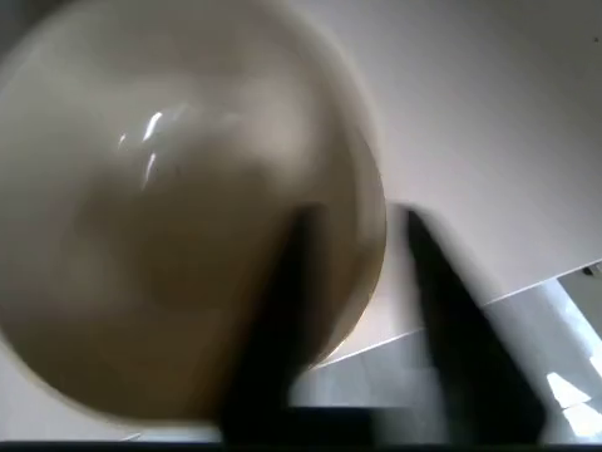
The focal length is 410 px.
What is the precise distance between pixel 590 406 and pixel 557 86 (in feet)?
1.83

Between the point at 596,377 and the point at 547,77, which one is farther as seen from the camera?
the point at 596,377

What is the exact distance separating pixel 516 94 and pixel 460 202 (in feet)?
0.17

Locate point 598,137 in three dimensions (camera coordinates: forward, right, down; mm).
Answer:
(169, 129, -38)

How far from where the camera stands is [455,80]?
6.88 inches

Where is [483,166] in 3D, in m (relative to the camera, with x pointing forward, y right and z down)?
(0.179, 0.082, -0.027)

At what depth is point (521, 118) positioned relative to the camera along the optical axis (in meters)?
0.17

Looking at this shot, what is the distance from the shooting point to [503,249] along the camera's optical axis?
7.19 inches

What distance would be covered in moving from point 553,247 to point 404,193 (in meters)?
0.07

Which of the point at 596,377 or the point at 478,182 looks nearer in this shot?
the point at 478,182

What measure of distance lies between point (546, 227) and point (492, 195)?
0.093ft

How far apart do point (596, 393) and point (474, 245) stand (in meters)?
0.52

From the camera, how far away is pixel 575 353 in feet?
1.77

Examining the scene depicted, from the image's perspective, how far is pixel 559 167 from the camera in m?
0.17

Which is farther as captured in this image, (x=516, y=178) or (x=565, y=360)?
(x=565, y=360)

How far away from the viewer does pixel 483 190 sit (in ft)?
0.59

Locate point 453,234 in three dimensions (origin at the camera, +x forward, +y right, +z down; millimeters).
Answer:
(185, 70, 4)

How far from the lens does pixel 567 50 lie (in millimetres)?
164

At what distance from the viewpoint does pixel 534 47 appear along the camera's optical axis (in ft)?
0.55

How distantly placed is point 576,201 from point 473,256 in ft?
0.17

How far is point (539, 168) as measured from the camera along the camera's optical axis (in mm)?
175
